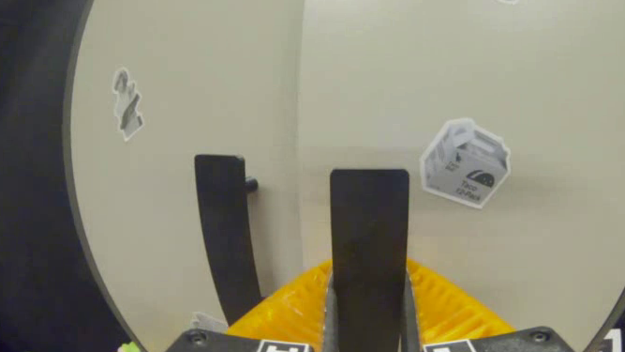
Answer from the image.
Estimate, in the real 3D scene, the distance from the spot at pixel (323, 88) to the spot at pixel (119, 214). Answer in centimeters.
20.3cm

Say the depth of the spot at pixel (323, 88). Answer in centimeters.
15.4cm

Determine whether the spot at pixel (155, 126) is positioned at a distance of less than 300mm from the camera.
yes

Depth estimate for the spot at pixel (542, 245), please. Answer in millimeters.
138mm

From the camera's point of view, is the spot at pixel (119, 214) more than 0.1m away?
yes

